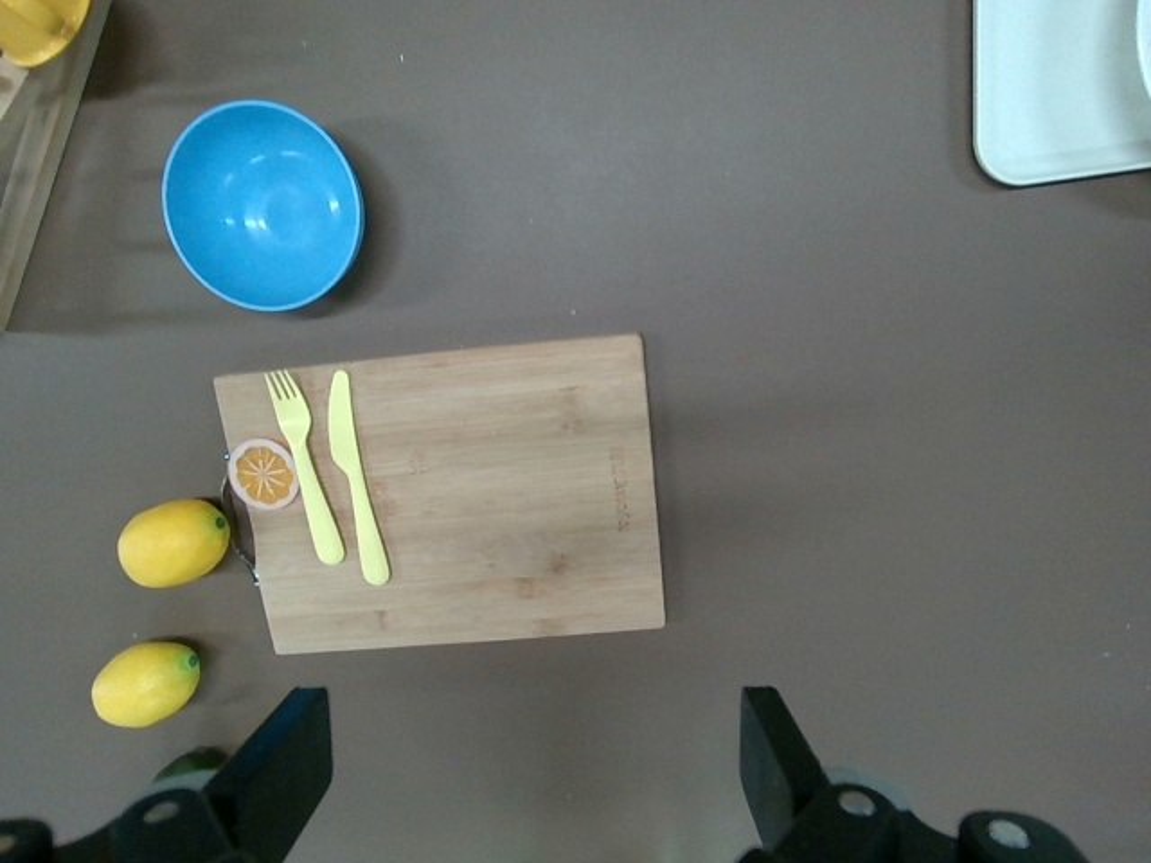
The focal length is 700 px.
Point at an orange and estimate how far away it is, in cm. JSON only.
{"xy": [261, 468], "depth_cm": 54.4}
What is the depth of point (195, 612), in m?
0.59
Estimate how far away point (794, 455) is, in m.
0.54
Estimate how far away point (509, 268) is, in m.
0.52
